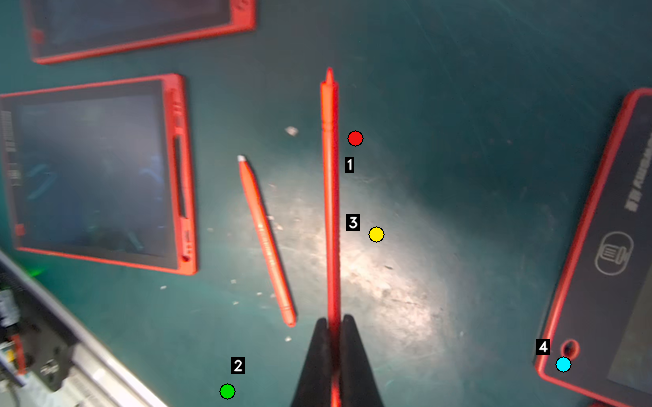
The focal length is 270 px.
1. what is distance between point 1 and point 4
approx. 16.2 centimeters
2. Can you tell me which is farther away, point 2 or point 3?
point 2
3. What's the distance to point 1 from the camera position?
approx. 16.1 centimeters
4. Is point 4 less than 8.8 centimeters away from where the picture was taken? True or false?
false
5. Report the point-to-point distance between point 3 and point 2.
approx. 17.9 centimeters
